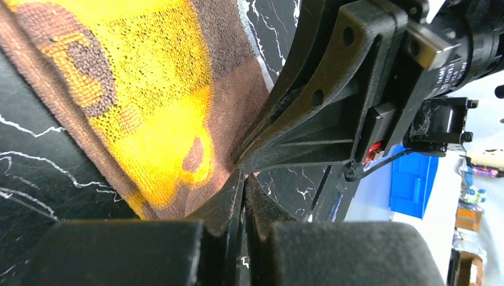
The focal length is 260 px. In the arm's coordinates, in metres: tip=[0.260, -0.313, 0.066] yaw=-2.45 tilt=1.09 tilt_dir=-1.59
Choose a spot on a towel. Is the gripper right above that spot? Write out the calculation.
Towel: at (144, 72)
Going straight down, the gripper lands at: (204, 169)
Error right in the picture ~ -0.039 m
Error up in the picture ~ 0.058 m
Picture right, in the arm's axes = (cos(yaw), sin(yaw)) = (cos(-2.45), sin(-2.45)) = (-0.770, -0.638)
Picture up, in the arm's axes = (-sin(yaw), cos(yaw)) = (0.638, -0.770)
Move = error right * picture right + error up * picture up = -0.039 * (-0.770, -0.638) + 0.058 * (0.638, -0.770) = (0.067, -0.020) m
Goal = tip + move = (0.260, -0.313) + (0.067, -0.020) = (0.327, -0.333) m
Length of the move = sqrt(0.067**2 + (-0.020)**2) = 0.070 m
Lined up (within 0.02 m)? 0.070 >= 0.02, so no
